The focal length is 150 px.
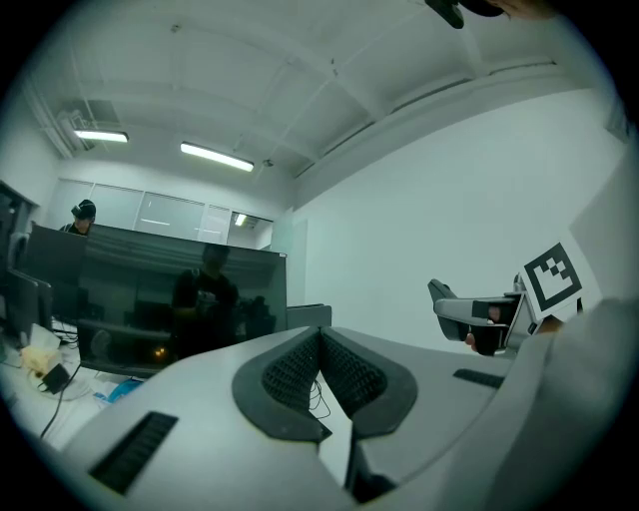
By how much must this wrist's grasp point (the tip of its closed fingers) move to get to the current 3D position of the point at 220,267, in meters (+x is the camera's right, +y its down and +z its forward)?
(-0.320, -0.011, 0.315)

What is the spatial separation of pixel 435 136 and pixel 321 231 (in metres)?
2.054

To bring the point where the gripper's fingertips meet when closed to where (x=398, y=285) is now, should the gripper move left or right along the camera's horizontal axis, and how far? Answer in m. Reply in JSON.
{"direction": "right", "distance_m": 0.798}

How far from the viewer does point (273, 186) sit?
3.694 metres

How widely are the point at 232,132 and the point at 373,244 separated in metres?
3.604

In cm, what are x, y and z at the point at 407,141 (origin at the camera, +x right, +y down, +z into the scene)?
(128.7, -165.0, 169.6)

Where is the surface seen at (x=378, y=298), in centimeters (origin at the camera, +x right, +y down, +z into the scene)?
(65.2, 48.6, 154.7)

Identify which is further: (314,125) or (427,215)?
(314,125)

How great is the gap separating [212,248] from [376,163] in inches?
85.36

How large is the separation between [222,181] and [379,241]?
11.445 feet

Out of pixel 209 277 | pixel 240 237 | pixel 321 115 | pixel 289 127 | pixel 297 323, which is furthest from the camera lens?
pixel 240 237

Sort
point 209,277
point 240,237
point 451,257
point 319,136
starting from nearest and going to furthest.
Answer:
point 209,277
point 451,257
point 319,136
point 240,237

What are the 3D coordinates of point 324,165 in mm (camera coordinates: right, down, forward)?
(137, -2101, 3230)

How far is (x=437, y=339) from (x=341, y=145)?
11.090 ft

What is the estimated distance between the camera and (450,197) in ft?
3.586

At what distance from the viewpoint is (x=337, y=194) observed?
2.327 meters

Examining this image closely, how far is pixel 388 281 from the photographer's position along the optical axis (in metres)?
1.495

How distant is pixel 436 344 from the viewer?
101.8cm

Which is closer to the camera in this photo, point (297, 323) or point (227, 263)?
point (227, 263)

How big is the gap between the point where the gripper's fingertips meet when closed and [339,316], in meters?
1.980

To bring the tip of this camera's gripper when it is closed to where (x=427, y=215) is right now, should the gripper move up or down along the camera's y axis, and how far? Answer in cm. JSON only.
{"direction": "up", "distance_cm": 43.9}

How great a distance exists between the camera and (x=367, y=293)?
166.4cm

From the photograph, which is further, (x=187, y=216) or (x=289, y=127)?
(x=187, y=216)

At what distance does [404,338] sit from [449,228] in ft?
3.702

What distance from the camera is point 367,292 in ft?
5.467

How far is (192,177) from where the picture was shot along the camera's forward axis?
2452 mm

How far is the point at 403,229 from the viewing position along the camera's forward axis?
4.747 feet
